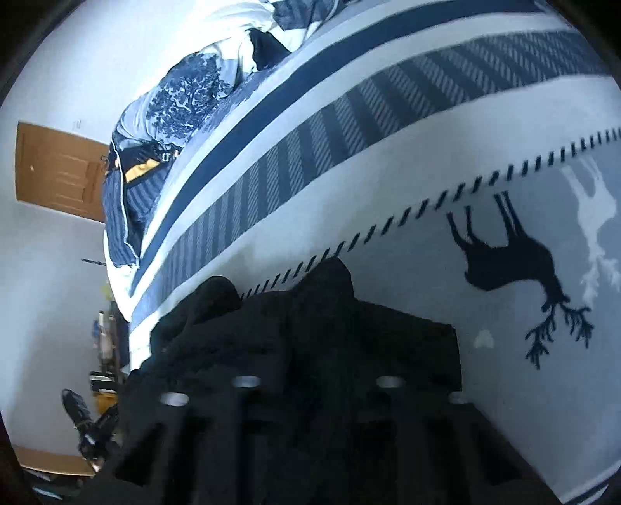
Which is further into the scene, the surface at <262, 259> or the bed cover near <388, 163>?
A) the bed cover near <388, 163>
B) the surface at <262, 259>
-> B
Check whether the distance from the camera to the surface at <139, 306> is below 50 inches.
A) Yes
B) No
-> A
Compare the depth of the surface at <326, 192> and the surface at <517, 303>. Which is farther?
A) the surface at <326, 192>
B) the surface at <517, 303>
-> A
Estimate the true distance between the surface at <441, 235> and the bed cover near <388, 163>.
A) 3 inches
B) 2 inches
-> A
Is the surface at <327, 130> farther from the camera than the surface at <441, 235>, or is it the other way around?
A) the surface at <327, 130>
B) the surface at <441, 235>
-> A
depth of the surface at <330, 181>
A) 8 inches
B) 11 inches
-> A
